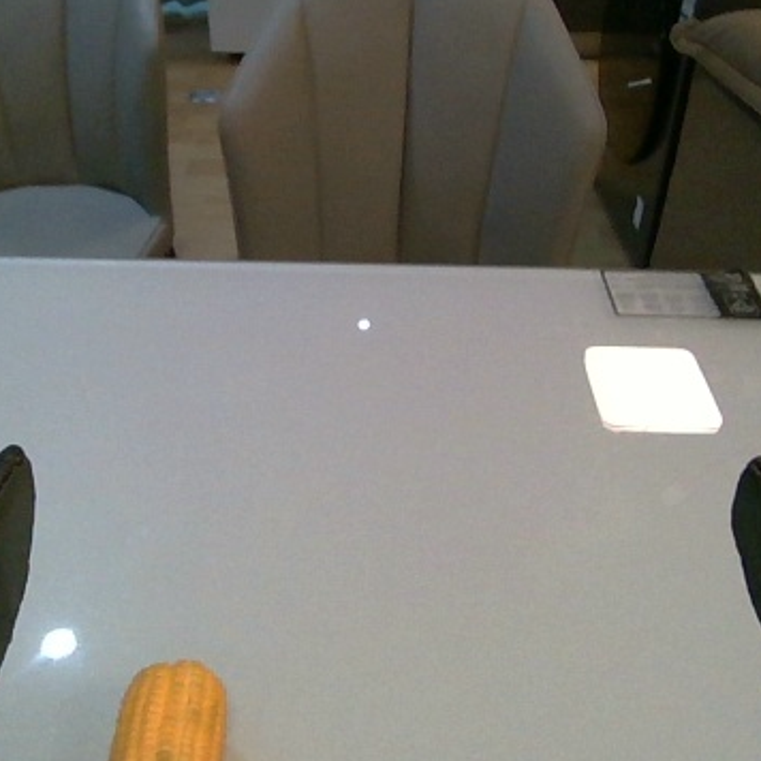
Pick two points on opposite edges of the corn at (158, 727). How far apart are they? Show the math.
True size ≈ 4.9 cm
Opposite edges: (118, 727), (225, 727)
Size in pixels = 225 − 118 = 107 px
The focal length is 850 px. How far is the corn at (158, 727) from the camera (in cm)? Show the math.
Distance = focal length × true size ÷ size in pixels = 850 × 4.9 ÷ 107 = 38.9 cm
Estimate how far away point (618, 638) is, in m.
0.48
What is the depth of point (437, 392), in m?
0.68
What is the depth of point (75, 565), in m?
0.53
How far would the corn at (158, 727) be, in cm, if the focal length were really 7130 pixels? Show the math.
Distance = focal length × true size ÷ size in pixels = 7130 × 4.9 ÷ 107 = 326.5 cm
